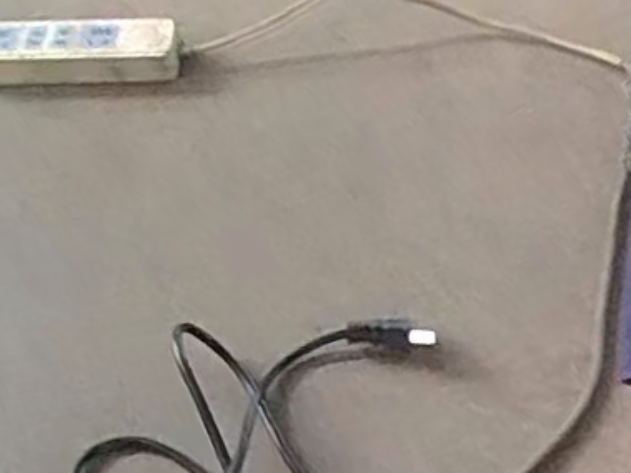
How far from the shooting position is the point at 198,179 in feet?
2.48

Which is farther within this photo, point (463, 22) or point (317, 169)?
point (463, 22)

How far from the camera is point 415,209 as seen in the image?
734 mm

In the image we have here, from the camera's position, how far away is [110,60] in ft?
2.77

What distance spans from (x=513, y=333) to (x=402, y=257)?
10.1 cm

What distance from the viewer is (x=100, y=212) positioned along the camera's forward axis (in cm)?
74.4

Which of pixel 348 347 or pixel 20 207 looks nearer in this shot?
pixel 348 347

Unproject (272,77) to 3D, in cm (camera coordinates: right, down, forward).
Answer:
(-3.7, -13.6, 84.2)

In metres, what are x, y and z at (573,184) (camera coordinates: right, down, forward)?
(0.197, -0.040, 0.743)

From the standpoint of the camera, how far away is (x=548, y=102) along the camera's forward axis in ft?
2.63

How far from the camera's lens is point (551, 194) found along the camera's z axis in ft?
2.43

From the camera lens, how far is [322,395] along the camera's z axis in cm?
62.9

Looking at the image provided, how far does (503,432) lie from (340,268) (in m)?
0.17

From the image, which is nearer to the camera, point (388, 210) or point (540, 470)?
point (540, 470)

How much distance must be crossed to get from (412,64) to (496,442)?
370mm

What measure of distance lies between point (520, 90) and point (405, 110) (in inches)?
3.88

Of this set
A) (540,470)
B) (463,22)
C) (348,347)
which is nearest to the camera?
(540,470)

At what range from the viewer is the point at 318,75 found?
84.4 cm

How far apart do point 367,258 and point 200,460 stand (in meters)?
0.19

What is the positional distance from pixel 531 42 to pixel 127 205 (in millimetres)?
375

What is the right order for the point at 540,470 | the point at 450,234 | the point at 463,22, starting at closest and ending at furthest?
the point at 540,470 < the point at 450,234 < the point at 463,22

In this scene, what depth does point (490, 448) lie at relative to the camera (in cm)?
59.2

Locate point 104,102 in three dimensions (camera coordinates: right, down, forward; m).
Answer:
(-0.178, -0.113, 0.836)
